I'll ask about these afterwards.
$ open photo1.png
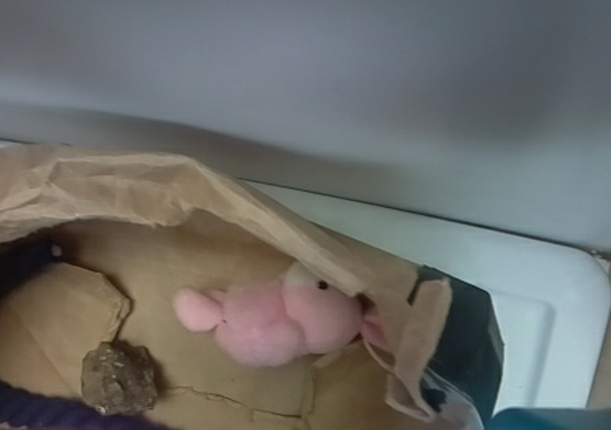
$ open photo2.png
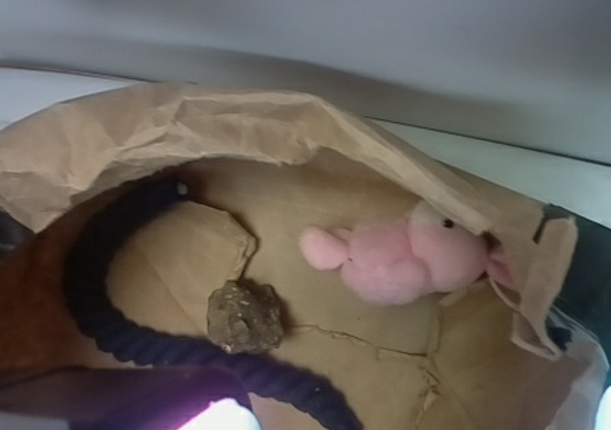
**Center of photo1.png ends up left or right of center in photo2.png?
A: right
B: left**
A

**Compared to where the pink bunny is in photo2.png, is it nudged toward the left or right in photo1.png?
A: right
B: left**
B

